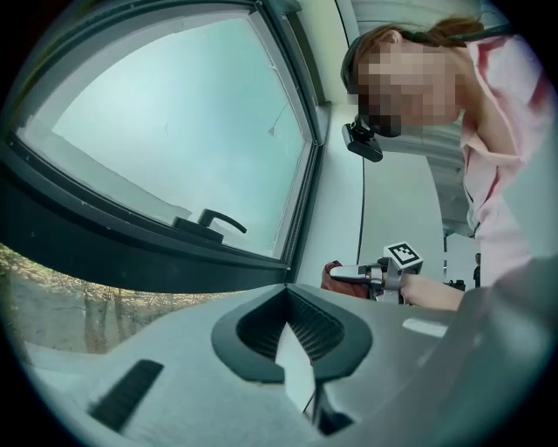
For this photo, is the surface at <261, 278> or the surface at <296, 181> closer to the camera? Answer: surface at <261, 278>
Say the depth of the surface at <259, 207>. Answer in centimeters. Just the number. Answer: 48.3
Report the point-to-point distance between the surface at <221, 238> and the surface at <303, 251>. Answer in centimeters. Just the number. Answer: 44.9
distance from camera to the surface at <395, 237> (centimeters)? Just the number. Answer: 50.3
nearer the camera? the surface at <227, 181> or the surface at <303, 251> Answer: surface at <227, 181>
